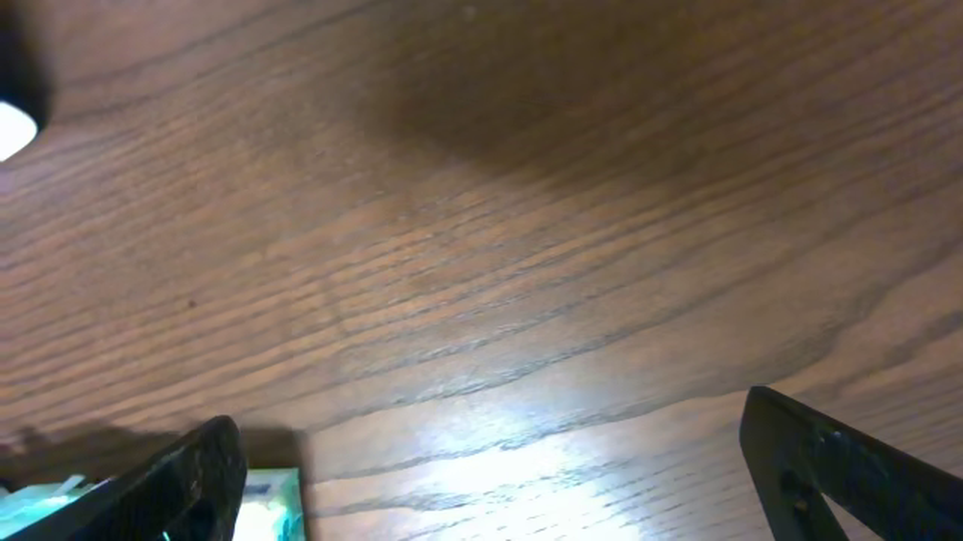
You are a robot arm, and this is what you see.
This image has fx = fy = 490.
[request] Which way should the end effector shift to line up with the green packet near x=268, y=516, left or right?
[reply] left
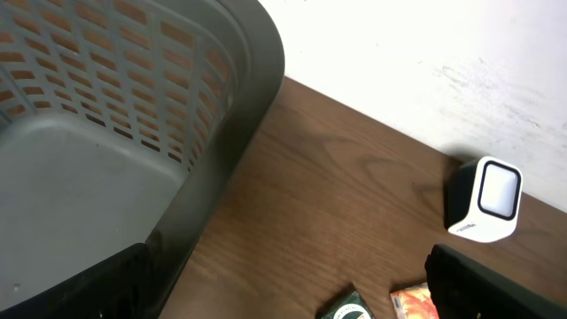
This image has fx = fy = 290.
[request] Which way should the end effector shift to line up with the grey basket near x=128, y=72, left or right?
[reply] left
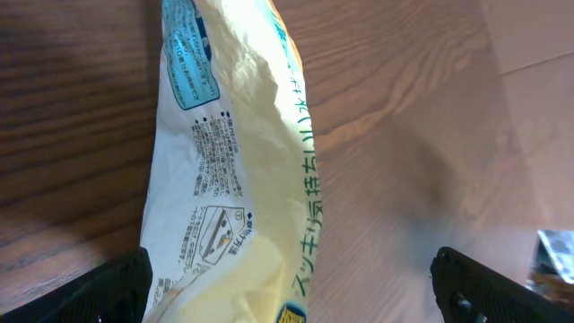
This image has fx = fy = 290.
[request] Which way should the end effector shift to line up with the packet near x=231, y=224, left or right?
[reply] left
